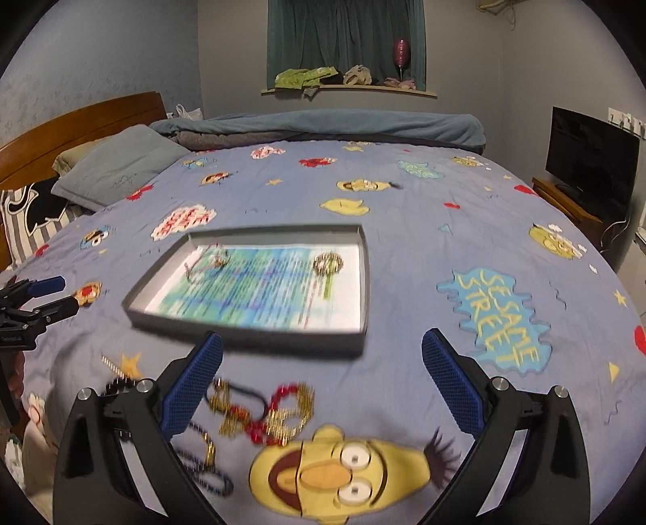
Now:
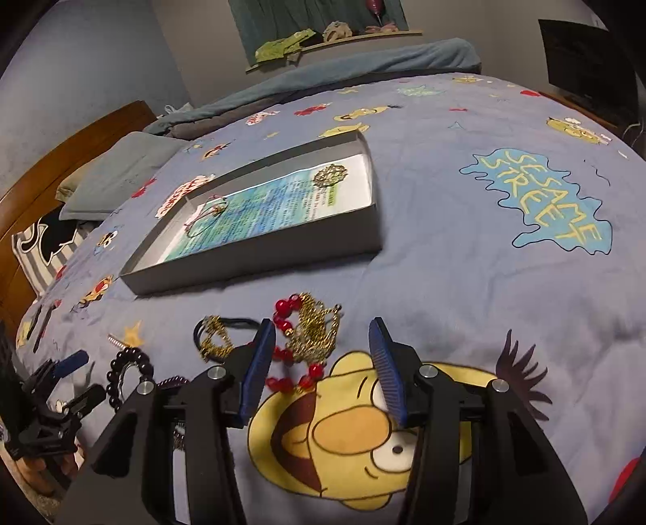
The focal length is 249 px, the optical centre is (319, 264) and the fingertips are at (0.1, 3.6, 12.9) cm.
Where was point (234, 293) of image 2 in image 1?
[238, 361]
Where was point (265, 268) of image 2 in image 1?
[266, 347]
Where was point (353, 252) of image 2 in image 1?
[339, 351]
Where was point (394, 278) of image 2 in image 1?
[367, 384]
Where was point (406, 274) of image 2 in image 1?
[376, 382]
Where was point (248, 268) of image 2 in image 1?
[253, 346]
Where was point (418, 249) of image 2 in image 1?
[389, 363]
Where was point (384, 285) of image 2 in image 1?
[359, 388]
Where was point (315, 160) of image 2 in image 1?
[316, 240]
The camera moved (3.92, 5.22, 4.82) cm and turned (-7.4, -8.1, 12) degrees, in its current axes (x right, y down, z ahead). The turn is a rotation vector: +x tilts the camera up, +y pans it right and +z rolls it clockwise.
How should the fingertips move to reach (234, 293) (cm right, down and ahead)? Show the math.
In image 1: (238, 361)
Lens distortion: small
With the camera's turn undone = (238, 361) rotated by (7.4, 8.1, -12) degrees = (295, 333)
Disparity in x = 295 - 234 = 61 px
Pixels from centre = 295 - 319 = -24 px
Depth = (focal length × move right - pixels from centre × move ahead) / disparity = (249 × 3.92 - (-24) × 4.82) / 61 = (976.08 - (-115.68)) / 61 = 1091.76 / 61 = 17.9 cm
Right of the camera ≈ -6.4 cm
Down from the camera ≈ 2.1 cm
Offset = (right, down, depth) - fingertips = (-6.4, 2.1, 17.9) - (0.1, 3.6, 12.9) = (-6.5, -1.5, 5.0) cm
Would the fingertips close on that exact spot? no
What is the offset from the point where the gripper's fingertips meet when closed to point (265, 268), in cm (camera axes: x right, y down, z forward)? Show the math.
In image 1: (266, 347)
Lens distortion: small
With the camera's turn undone = (266, 347) rotated by (7.4, 8.1, -12) degrees = (317, 317)
Disparity in x = 317 - 265 = 52 px
Pixels from centre = 317 - 319 = -2 px
Depth = (focal length × move right - pixels from centre × move ahead) / disparity = (249 × 3.92 - (-2) × 4.82) / 52 = (976.08 - (-9.64)) / 52 = 985.72 / 52 = 19.0 cm
Right of the camera = (x - centre x) × depth / focal length = (265 - 319) × 19.0 / 249 = -4.1 cm
Down from the camera = (y - centre y) × depth / focal length = (268 - 264) × 19.0 / 249 = 0.3 cm
Offset = (right, down, depth) - fingertips = (-4.1, 0.3, 19.0) - (0.1, 3.6, 12.9) = (-4.2, -3.3, 6.1) cm
Would the fingertips close on that exact spot? no
